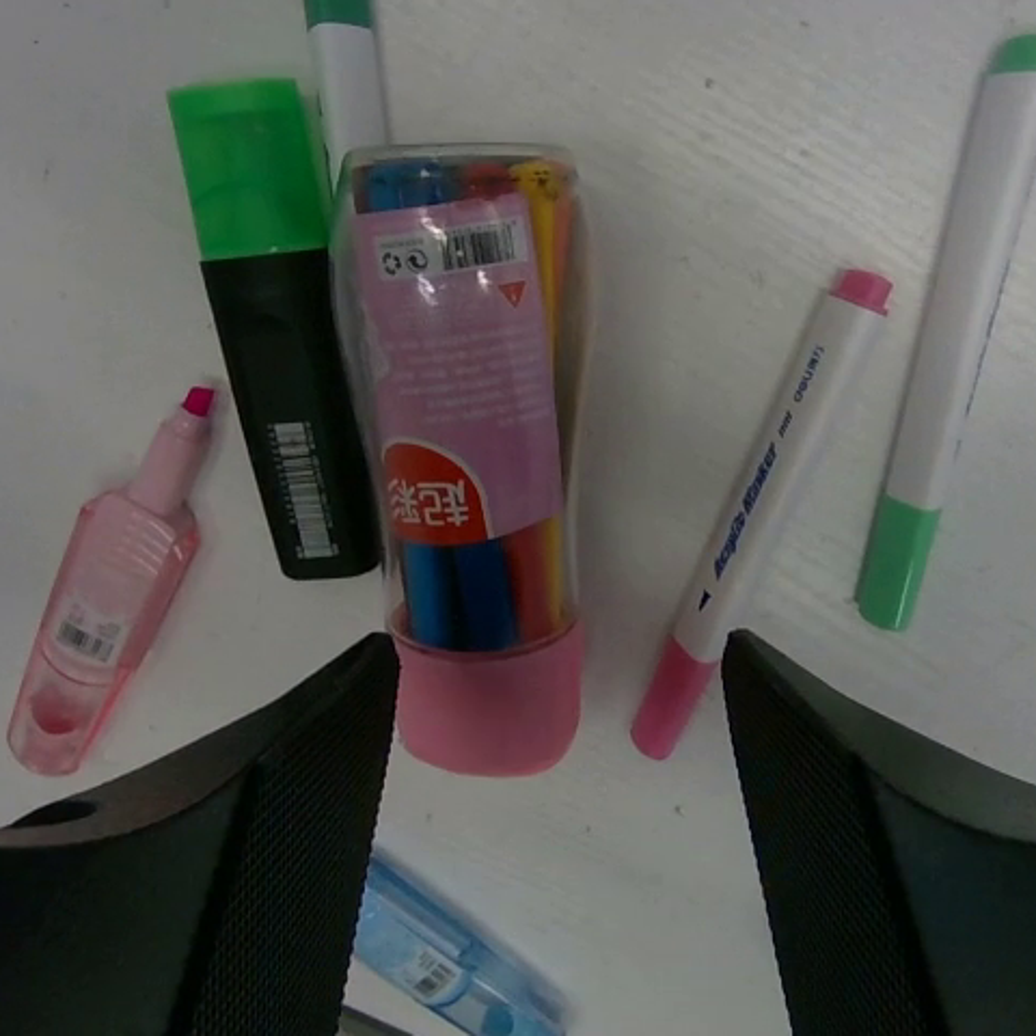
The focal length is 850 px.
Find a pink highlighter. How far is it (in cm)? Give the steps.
Location: (134, 538)
Endpoints: (65, 553), (168, 602)
Size in pixels = sqrt((168 - 65)^2 + (602 - 553)^2) = 114 px
Physical size: about 2.7 cm
Distance from the camera = focal length * physical size / size in pixels = 850 * 2.7 / 114 = 20.1 cm
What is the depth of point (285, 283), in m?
0.171
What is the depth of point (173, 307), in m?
0.189
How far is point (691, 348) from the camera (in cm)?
18.6
